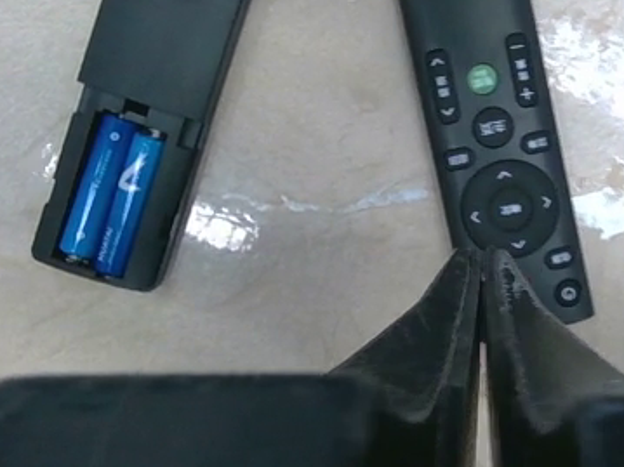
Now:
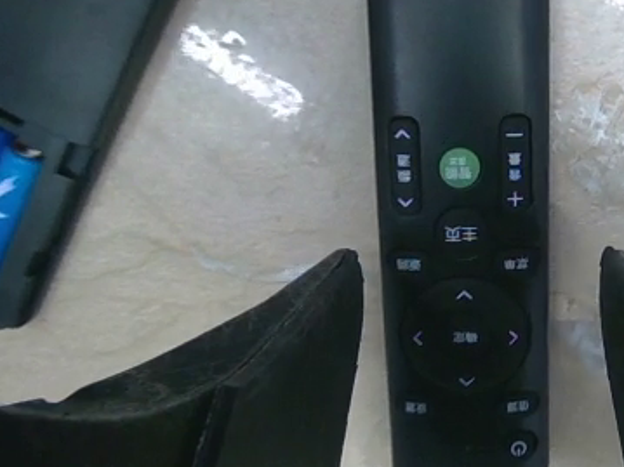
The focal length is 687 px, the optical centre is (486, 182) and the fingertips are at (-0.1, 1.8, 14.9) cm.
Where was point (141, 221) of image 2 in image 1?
[241, 183]
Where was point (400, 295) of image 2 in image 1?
[456, 186]
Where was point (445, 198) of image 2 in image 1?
[476, 103]
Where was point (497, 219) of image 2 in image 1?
[518, 111]
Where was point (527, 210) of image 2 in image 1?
[538, 101]
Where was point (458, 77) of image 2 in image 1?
[468, 14]
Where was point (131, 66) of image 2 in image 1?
[226, 54]
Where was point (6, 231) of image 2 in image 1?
[140, 201]
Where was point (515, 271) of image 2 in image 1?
[538, 149]
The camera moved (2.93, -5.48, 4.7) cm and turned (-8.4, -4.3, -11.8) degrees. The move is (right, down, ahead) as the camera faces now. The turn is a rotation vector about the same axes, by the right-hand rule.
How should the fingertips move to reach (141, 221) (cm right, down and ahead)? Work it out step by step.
Match in image 1: (241, 183)
Lens distortion: small
Corrected for the turn = (241, 183) rotated by (8.4, 4.3, 11.8) degrees = (309, 39)
Disparity in y = 39 - 221 = -182 px
Pixels from centre = 39 - 182 = -143 px
Depth = (focal length * move down - pixels from centre * move ahead) / disparity = (687 * (-5.48) - (-143) * 4.7) / (-182) = (-3764.76 - (-672.1)) / (-182) = -3092.66 / (-182) = 17.0 cm
Right of the camera = (x - centre x) * depth / focal length = (141 - 486) * 17.0 / 687 = -8.5 cm
Down from the camera = (y - centre y) * depth / focal length = (221 - 182) * 17.0 / 687 = 1.0 cm
Offset = (right, down, depth) - fingertips = (-8.5, 1.0, 17.0) - (-0.1, 1.8, 14.9) = (-8.4, -0.8, 2.1) cm
Between the fingers? no
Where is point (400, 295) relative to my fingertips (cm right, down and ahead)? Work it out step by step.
Match in image 1: (456, 186)
Lens distortion: small
Corrected for the turn = (456, 186) rotated by (8.4, 4.3, 11.8) degrees = (518, 84)
Disparity in y = 84 - 295 = -211 px
Pixels from centre = 84 - 182 = -98 px
Depth = (focal length * move down - pixels from centre * move ahead) / disparity = (687 * (-5.48) - (-98) * 4.7) / (-211) = (-3764.76 - (-460.6)) / (-211) = -3304.16 / (-211) = 15.7 cm
Right of the camera = (x - centre x) * depth / focal length = (400 - 486) * 15.7 / 687 = -2.0 cm
Down from the camera = (y - centre y) * depth / focal length = (295 - 182) * 15.7 / 687 = 2.6 cm
Offset = (right, down, depth) - fingertips = (-2.0, 2.6, 15.7) - (-0.1, 1.8, 14.9) = (-1.9, 0.8, 0.8) cm
Between the fingers? maybe
